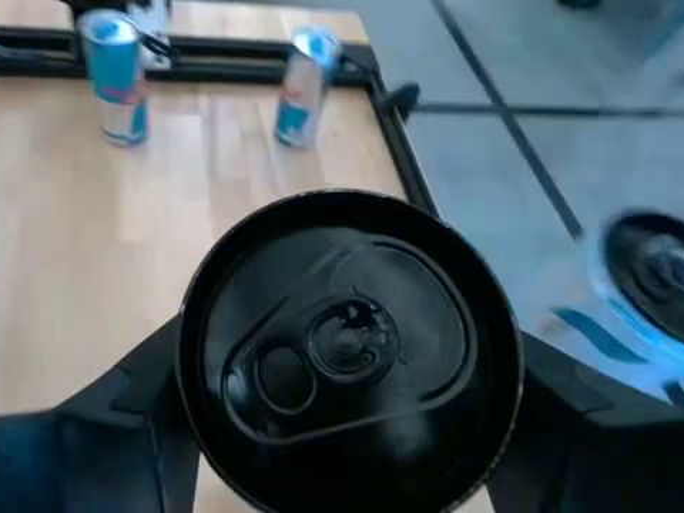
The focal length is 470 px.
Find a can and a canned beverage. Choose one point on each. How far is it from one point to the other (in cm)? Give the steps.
Can: at (110, 30), depth ≈ 42.9 cm
Canned beverage: at (312, 64), depth ≈ 47.3 cm
Gap in the image plane ≈ 19.2 cm
Depth gap = 47.3 - 42.9 = 4.4 cm
Distance = sqrt(gap in the image plane^2 + depth gap^2) = sqrt(19.2^2 + 4.4^2) = 19.7 cm
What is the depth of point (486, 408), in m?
0.084
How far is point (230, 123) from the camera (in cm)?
57.6
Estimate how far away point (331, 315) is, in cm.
8.5
